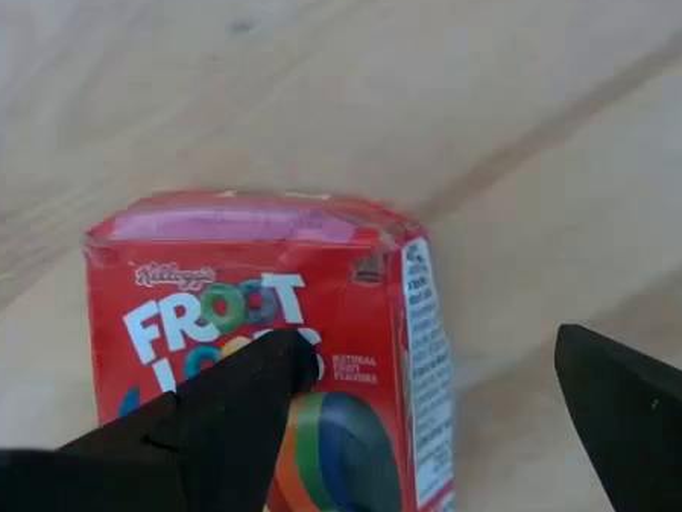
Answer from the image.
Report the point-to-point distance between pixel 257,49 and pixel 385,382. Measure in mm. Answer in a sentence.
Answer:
Pixel 257,49 and pixel 385,382 are 84 millimeters apart.
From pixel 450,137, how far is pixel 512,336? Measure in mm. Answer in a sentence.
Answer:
The direct distance between pixel 450,137 and pixel 512,336 works out to 52 millimeters.
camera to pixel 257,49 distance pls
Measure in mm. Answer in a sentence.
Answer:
Judging by eye, pixel 257,49 is 120 millimeters from the camera.
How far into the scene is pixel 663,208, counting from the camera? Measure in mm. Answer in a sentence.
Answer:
The picture puts pixel 663,208 at a depth of 106 millimeters.
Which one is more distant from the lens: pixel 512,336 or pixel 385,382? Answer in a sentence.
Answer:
For pixel 512,336 versus pixel 385,382, the deeper object is pixel 512,336.
